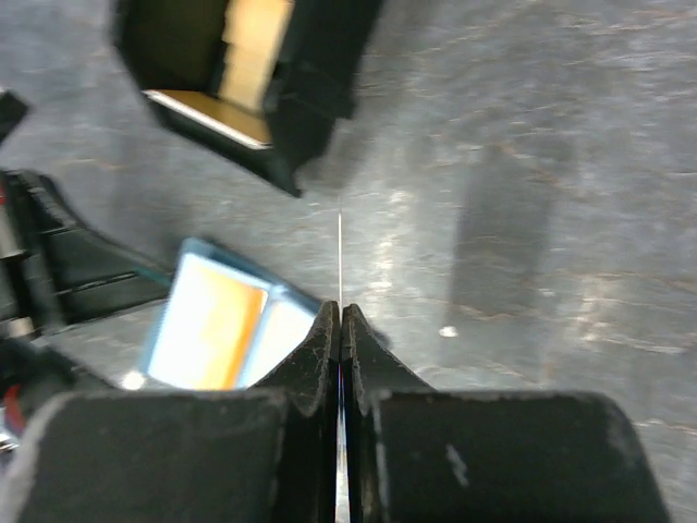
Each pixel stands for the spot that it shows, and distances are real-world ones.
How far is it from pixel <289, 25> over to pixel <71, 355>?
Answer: 362 mm
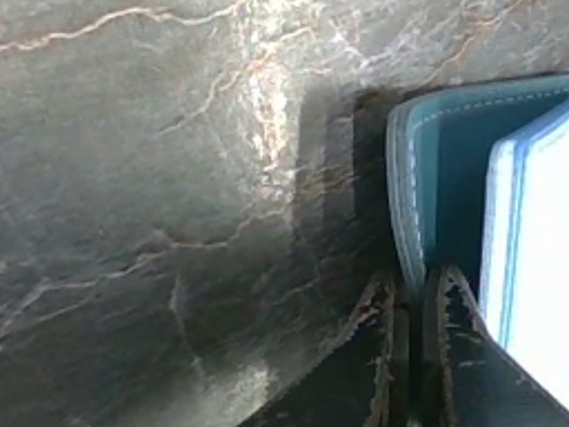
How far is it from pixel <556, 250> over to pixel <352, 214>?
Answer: 46 mm
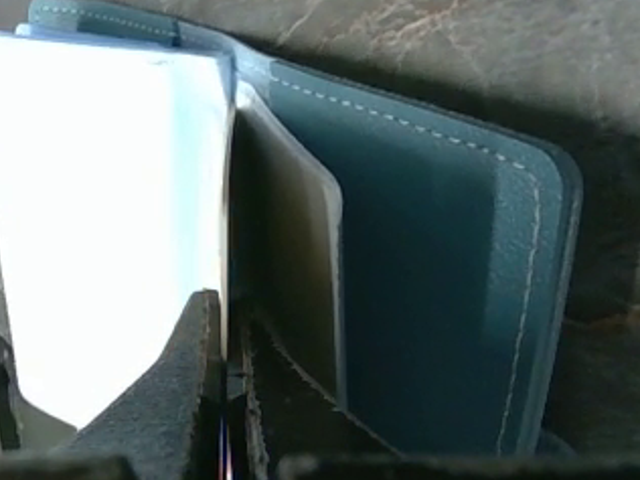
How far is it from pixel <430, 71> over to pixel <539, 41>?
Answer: 19 mm
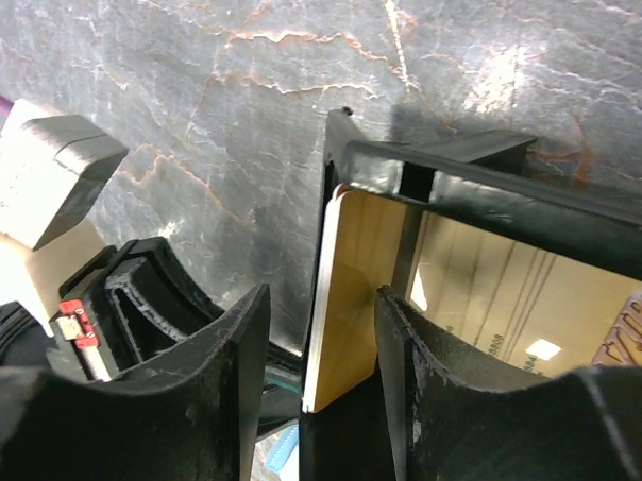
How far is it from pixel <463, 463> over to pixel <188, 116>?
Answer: 227 mm
